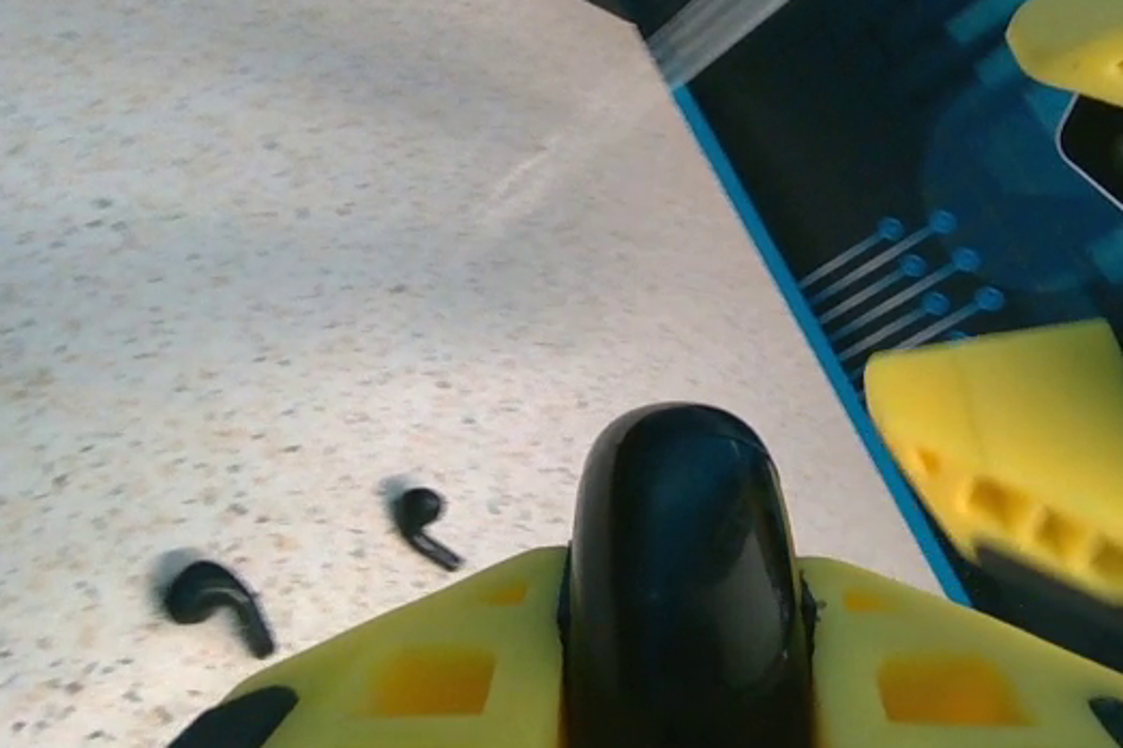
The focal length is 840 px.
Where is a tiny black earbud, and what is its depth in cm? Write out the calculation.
Pixel: (202, 588)
Edges: (172, 582), (266, 623)
Size in the image = √((266 − 172)² + (623 − 582)²) = 103 px
Real size ≈ 2.6 cm
Depth = focal length × real size ÷ size in the image = 840 × 2.6 ÷ 103 = 21.2 cm
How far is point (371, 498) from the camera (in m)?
0.28
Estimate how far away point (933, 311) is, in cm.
69.0
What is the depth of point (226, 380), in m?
0.26
